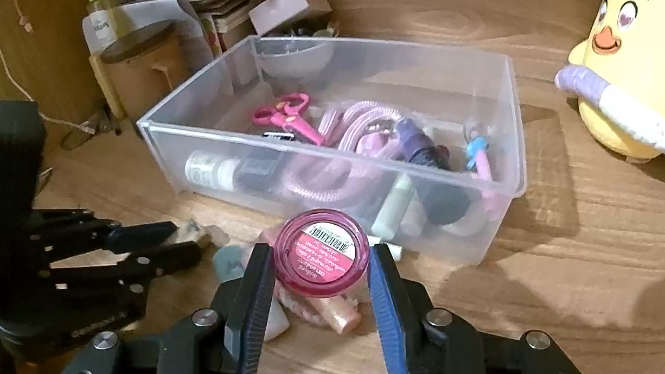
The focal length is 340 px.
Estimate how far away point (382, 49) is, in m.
0.28
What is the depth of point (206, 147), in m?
0.22
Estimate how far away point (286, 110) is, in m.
0.32
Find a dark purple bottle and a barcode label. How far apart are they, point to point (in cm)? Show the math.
Dark purple bottle: pixel (446, 202), depth ≈ 16.2 cm
Barcode label: pixel (325, 236), depth ≈ 12.4 cm
Offset across the image ≈ 6.4 cm
Depth offset = 16.2 - 12.4 = 3.8 cm
Straight-line distance = sqrt(offset across the image^2 + depth offset^2) = sqrt(6.4^2 + 3.8^2) = 7.4 cm
